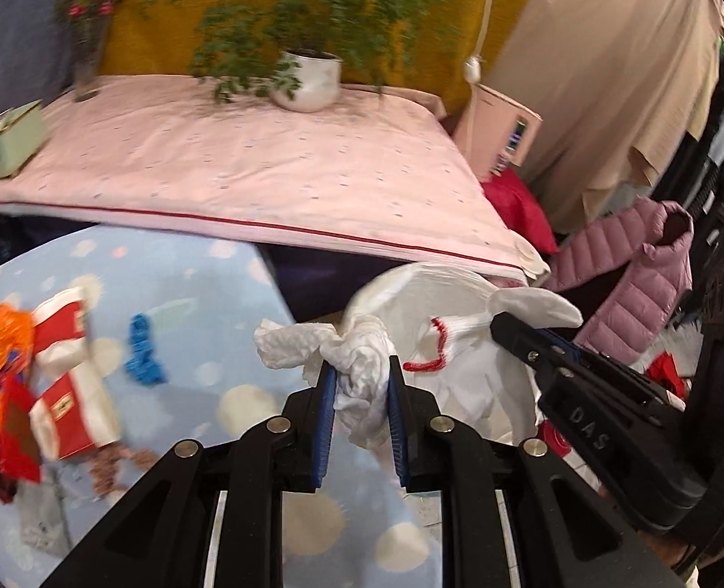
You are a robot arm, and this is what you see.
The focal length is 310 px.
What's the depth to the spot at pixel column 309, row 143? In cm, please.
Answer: Its depth is about 50.0 cm.
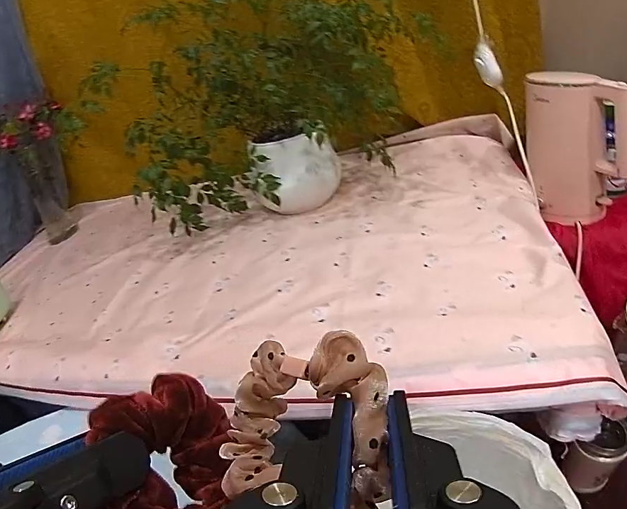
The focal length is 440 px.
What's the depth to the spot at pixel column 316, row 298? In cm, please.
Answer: Its depth is about 52.2 cm.
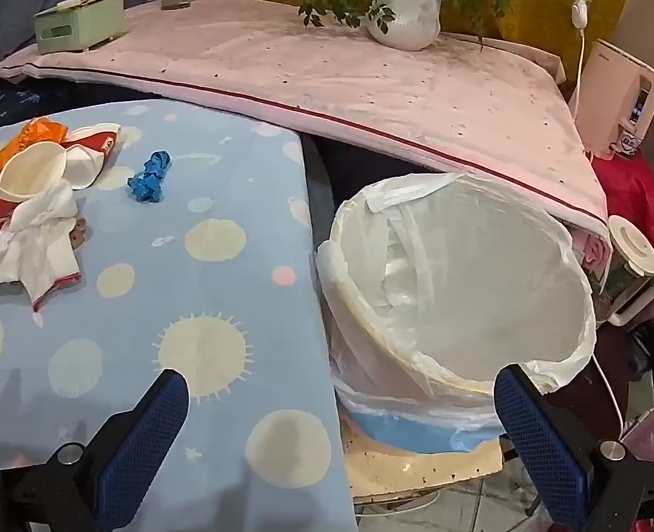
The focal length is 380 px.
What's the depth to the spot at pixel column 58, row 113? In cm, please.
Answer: Its depth is about 46.3 cm.
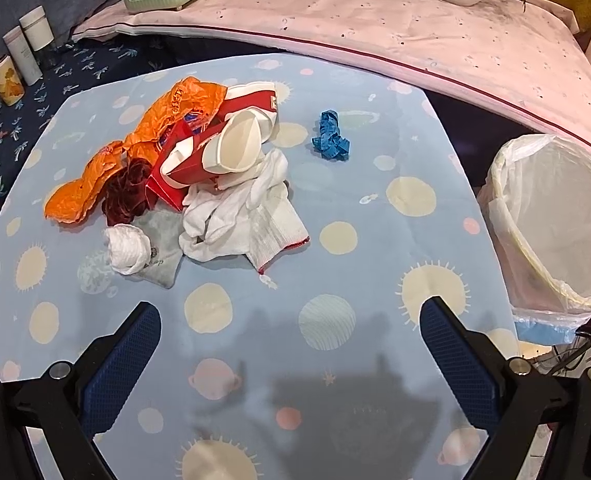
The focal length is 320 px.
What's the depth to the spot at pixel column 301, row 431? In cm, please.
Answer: Its depth is about 21.3 cm.
